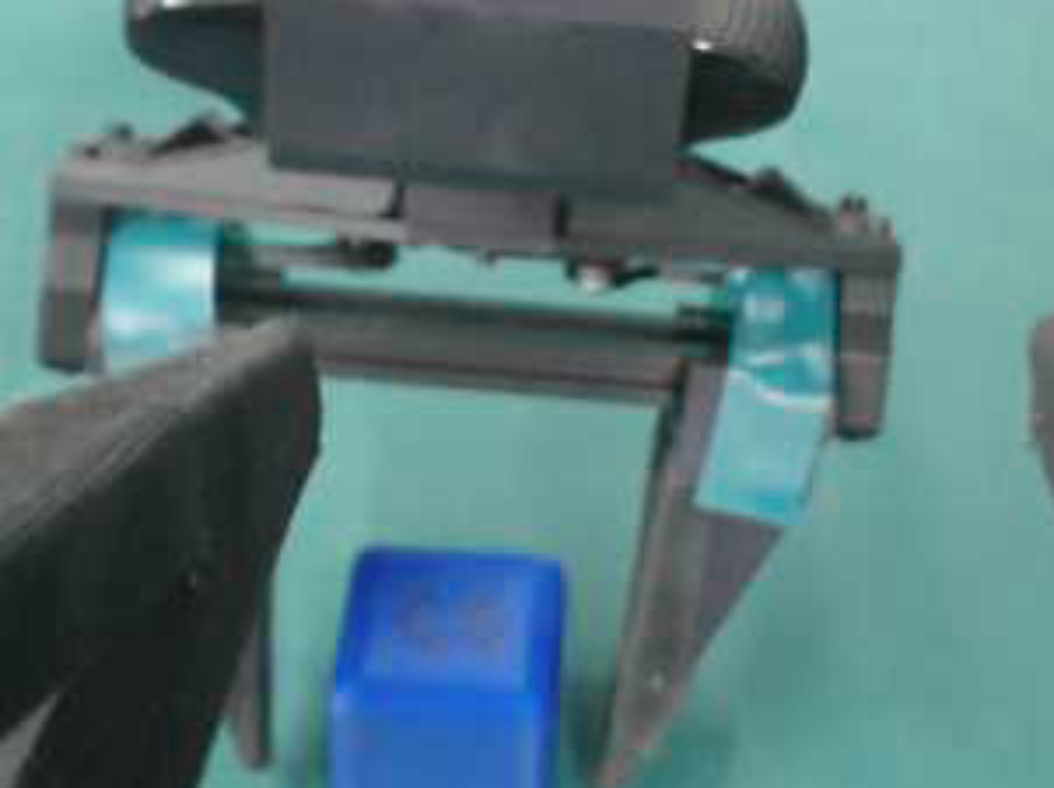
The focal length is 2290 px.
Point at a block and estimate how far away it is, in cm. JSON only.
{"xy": [453, 691], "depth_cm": 38.8}
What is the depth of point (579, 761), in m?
0.430
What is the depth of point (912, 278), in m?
0.536
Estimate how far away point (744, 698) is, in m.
0.443
